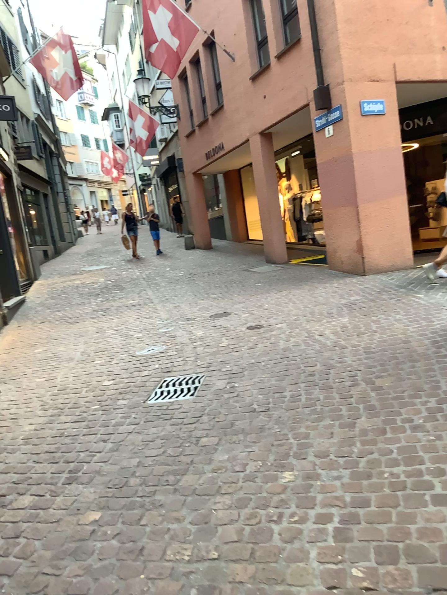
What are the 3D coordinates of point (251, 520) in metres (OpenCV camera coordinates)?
(0.12, 0.96, 2.08)

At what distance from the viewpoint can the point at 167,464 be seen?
266 centimetres

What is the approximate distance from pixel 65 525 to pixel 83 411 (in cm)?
138

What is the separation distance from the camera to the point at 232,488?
7.65ft

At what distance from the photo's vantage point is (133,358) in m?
4.80

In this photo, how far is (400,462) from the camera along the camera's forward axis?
7.58ft

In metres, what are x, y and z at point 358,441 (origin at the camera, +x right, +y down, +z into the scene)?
(0.70, 0.78, 2.57)

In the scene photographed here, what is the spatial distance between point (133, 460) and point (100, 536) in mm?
632

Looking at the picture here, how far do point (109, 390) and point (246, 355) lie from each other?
3.99 ft

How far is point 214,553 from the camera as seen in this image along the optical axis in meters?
1.93

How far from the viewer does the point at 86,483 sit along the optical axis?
2611 millimetres

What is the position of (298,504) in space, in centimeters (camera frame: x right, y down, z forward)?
(32, 92, 213)

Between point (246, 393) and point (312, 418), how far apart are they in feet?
2.23

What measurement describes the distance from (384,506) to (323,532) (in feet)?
0.93

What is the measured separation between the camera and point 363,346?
13.6 feet

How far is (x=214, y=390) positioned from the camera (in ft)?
12.0

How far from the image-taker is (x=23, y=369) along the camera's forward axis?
15.8ft
